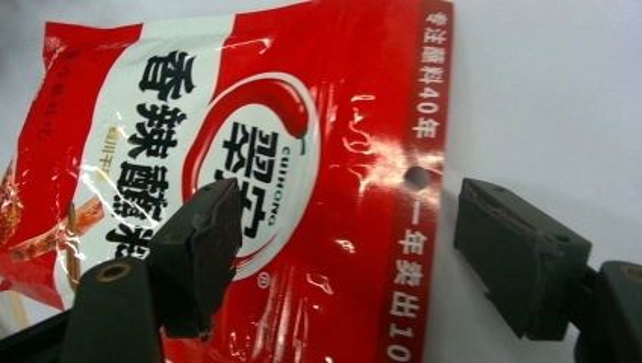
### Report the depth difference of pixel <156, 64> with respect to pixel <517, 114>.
44 millimetres

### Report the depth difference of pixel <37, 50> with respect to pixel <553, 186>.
115 millimetres

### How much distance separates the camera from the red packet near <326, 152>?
119 millimetres

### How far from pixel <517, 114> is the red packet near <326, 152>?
69 millimetres

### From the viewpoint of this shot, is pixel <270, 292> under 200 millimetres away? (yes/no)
yes

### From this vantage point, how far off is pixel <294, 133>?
127 millimetres

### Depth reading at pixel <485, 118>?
119 millimetres

